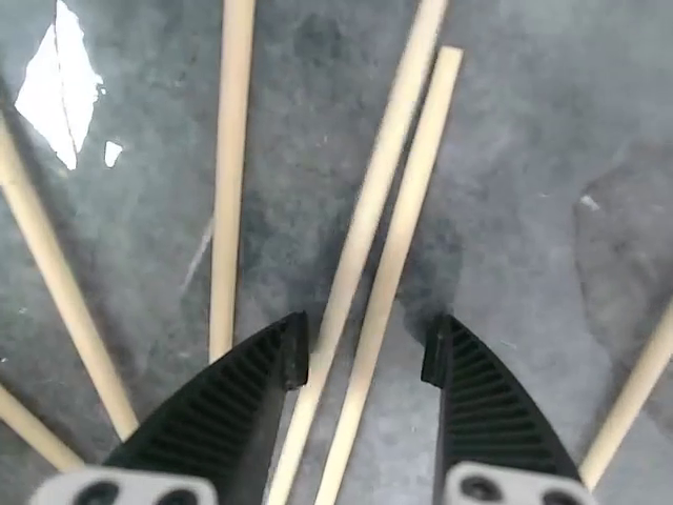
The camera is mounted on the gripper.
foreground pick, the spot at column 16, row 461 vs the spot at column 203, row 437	The spot at column 203, row 437.
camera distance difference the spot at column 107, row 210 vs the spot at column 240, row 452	1.1 inches.
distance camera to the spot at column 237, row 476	3.1 inches.
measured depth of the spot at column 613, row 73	4.0 inches.
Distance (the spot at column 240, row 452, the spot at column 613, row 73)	4.2 inches.
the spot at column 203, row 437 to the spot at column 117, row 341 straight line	2.1 inches.
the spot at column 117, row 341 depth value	5.0 inches.
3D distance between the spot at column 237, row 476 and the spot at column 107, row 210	2.7 inches.
